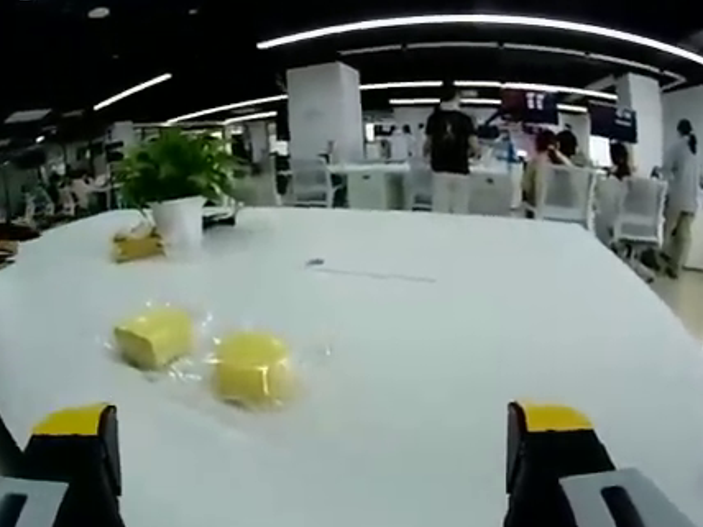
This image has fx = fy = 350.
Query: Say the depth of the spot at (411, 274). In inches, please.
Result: 24.4
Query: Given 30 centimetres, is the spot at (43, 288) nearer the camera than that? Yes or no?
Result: No
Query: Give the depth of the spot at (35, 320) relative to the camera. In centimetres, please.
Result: 42.4
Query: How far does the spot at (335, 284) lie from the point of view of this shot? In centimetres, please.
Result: 59.1
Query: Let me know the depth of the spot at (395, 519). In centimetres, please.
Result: 18.7
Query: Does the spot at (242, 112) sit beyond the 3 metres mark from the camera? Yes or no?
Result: Yes
